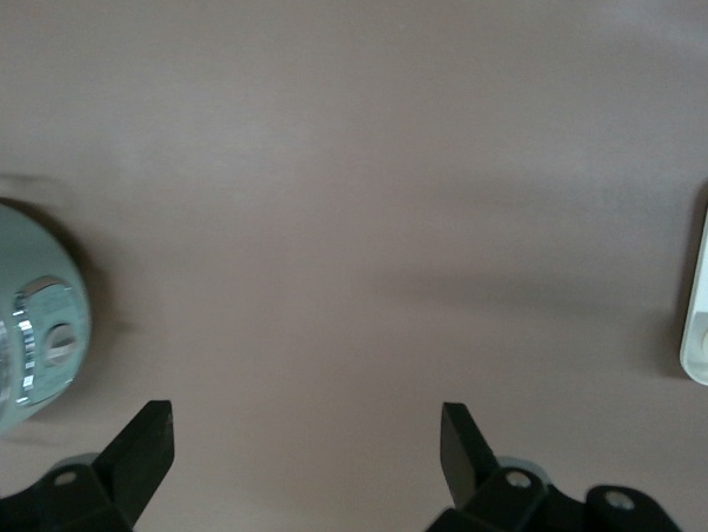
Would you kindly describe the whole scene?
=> A plain greyish-beige surface fills most of the view, with soft shadows across it. A pale green rounded object with a round knob and shiny trim is partly visible on the left, and part of a white object shows on the right. Two black gripper fingers reach in from the bottom.
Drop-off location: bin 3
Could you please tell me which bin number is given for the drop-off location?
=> Bin 3
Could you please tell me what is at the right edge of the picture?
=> A white object with rounded corners, partly visible.
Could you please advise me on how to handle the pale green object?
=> Hold its body gently, avoiding the knob.
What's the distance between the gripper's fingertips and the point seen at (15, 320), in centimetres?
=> roughly 35.3 centimeters
